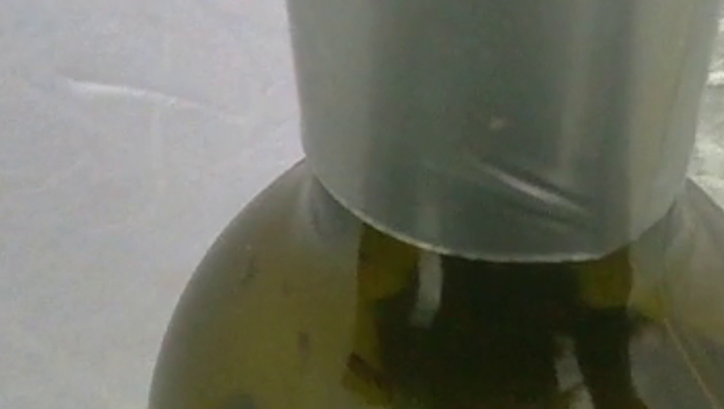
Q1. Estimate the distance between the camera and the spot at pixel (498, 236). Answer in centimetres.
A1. 6.7 cm.

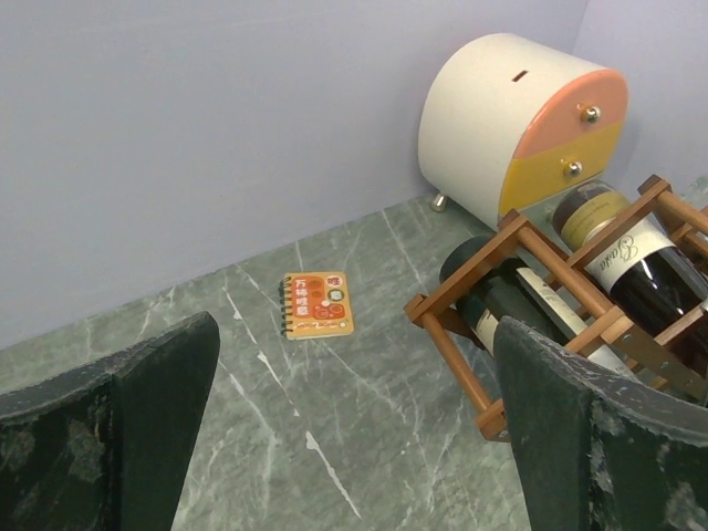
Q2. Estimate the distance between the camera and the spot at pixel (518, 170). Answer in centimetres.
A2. 55.6 cm.

